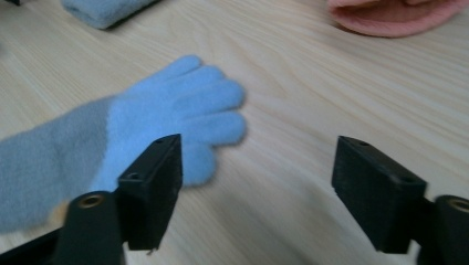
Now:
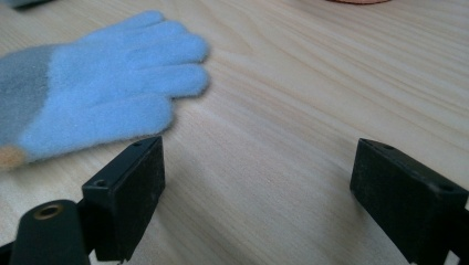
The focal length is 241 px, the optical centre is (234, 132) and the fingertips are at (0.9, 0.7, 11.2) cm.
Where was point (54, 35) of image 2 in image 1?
[107, 82]
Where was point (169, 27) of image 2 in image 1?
[207, 72]
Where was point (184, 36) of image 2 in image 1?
[221, 83]
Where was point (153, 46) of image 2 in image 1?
[194, 95]
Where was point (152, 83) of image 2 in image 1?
[195, 133]
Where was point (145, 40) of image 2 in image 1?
[187, 88]
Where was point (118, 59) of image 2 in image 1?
[165, 109]
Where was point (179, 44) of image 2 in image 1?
[218, 91]
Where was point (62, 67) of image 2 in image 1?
[118, 121]
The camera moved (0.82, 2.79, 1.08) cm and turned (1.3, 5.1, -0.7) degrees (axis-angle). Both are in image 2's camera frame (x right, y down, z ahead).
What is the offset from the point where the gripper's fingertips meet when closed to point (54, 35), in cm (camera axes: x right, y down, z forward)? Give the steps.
In image 1: (107, 82)
Lens distortion: small
Without the rotation = (107, 82) rotated by (-1.3, -5.1, 0.7) degrees = (79, 83)
Parallax in y = 83 - 35 = 48 px
Pixels from centre = 83 - 132 = -49 px
Depth = (focal length · move down - pixels from centre · move ahead) / parallax = (241 · 2.79 - (-49) · 1.08) / 48 = (672.39 - (-52.92)) / 48 = 725.31 / 48 = 15.1 cm
Right of the camera = (x - centre x) · depth / focal length = (54 - 234) · 15.1 / 241 = -11.3 cm
Down from the camera = (y - centre y) · depth / focal length = (35 - 132) · 15.1 / 241 = -6.1 cm
Offset = (right, down, depth) - fingertips = (-11.3, -6.1, 15.1) - (0.9, 0.7, 11.2) = (-12.2, -6.8, 3.9) cm
Is that point where the fingertips would close? no
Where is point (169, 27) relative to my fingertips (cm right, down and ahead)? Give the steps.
In image 1: (207, 72)
Lens distortion: small
Without the rotation = (207, 72) rotated by (-1.3, -5.1, 0.7) degrees = (186, 77)
Parallax in y = 77 - 27 = 50 px
Pixels from centre = 77 - 132 = -55 px
Depth = (focal length · move down - pixels from centre · move ahead) / parallax = (241 · 2.79 - (-55) · 1.08) / 50 = (672.39 - (-59.4)) / 50 = 731.79 / 50 = 14.6 cm
Right of the camera = (x - centre x) · depth / focal length = (169 - 234) · 14.6 / 241 = -3.9 cm
Down from the camera = (y - centre y) · depth / focal length = (27 - 132) · 14.6 / 241 = -6.4 cm
Offset = (right, down, depth) - fingertips = (-3.9, -6.4, 14.6) - (0.9, 0.7, 11.2) = (-4.8, -7.1, 3.4) cm
Is that point where the fingertips would close? no
